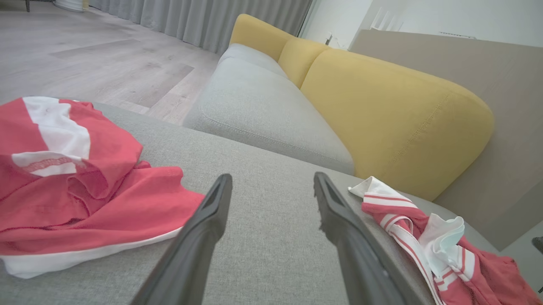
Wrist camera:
Query: In terms of distance from the camera, does the surface at column 220, row 48 exceed the surface at column 204, row 74?
Result: yes
Query: Work out how far the surface at column 105, row 105 is from the camera's viewpoint.
Result: 37.4 cm
Query: What is the depth value of the surface at column 199, row 160?
Result: 30.6 cm
Query: Estimate how far from the lens the surface at column 144, row 70 is.
Result: 154.1 cm
Query: Checking: how far is the surface at column 324, row 271 from my camera right now?
Result: 22.6 cm
